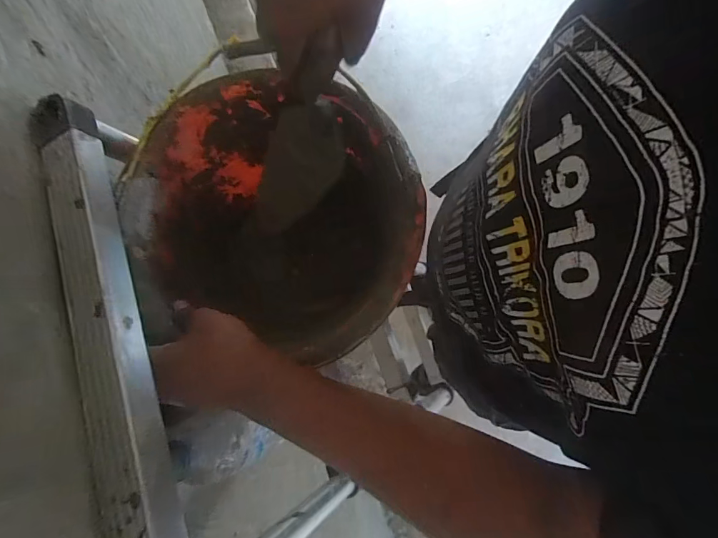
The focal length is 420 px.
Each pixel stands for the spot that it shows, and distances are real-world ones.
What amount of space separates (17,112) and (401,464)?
40.2cm

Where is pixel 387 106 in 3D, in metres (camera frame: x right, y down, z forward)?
(0.154, -0.866, 2.248)

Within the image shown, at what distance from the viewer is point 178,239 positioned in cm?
51.5

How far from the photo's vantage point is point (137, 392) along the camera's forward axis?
0.953 feet

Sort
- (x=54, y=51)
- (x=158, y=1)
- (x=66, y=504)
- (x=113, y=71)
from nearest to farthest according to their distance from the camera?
1. (x=66, y=504)
2. (x=54, y=51)
3. (x=113, y=71)
4. (x=158, y=1)

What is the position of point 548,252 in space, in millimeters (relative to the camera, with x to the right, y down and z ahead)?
(110, -9, 243)

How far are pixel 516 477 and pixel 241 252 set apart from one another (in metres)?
0.40

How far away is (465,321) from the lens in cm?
36.0

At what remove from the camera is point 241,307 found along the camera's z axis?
0.54 m

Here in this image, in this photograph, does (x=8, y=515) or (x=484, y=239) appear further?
(x=484, y=239)

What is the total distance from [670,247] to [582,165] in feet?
0.20

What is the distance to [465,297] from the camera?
0.34 metres

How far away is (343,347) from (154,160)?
0.845 ft

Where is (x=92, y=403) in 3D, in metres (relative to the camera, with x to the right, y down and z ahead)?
(-0.179, 0.091, 0.288)

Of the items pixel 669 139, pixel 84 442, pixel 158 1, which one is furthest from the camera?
pixel 158 1

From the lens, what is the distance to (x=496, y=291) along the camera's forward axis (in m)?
0.30

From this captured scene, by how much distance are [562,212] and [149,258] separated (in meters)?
0.36

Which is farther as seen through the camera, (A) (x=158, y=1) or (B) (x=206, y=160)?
(A) (x=158, y=1)

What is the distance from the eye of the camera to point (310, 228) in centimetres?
55.4

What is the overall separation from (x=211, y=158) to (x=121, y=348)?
0.818 ft

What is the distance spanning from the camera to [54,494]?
0.24 metres

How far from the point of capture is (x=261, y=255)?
1.804 ft

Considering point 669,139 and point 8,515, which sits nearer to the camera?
point 669,139
